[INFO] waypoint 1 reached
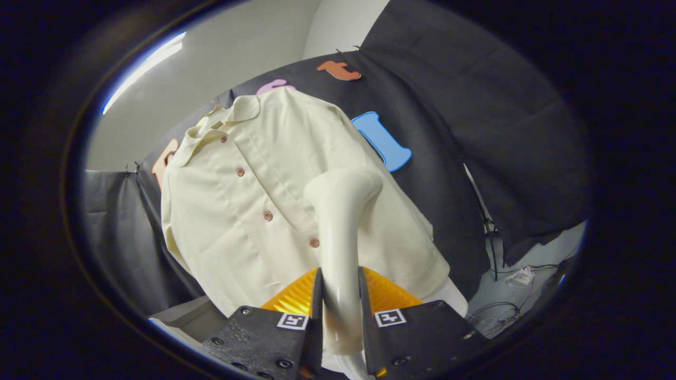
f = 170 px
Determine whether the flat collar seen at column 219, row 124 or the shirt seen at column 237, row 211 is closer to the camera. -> The shirt, it seems.
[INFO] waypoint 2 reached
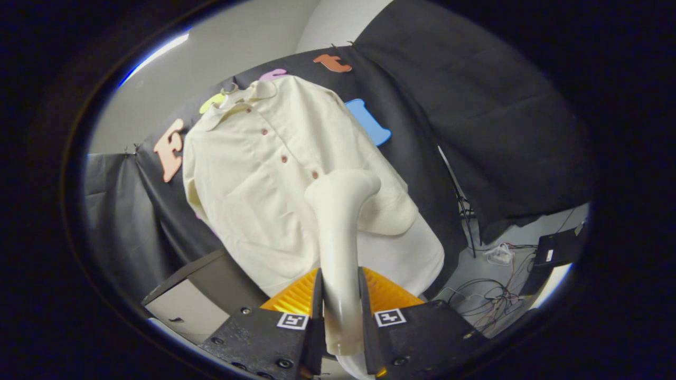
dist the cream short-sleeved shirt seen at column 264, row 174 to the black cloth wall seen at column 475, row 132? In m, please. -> 0.90 m
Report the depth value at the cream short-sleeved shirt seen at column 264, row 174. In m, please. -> Looks like 0.32 m.
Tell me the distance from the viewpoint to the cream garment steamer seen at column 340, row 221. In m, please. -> 0.15 m from the camera.
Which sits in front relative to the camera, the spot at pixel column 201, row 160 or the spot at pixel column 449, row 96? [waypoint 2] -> That would be the spot at pixel column 201, row 160.
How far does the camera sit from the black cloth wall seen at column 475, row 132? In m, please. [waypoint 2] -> Around 0.59 m.
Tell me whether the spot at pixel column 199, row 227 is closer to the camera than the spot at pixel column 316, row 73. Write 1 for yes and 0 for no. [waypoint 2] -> 1
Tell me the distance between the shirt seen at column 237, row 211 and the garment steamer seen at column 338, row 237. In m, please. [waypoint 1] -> That's roughly 0.18 m.
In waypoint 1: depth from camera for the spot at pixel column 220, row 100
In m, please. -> Maybe 0.64 m.
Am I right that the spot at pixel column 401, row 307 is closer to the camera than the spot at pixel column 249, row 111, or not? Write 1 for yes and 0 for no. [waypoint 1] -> 1
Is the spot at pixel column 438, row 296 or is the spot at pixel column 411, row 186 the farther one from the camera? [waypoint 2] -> the spot at pixel column 438, row 296
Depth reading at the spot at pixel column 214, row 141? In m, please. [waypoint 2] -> The camera is 0.31 m from the spot at pixel column 214, row 141.
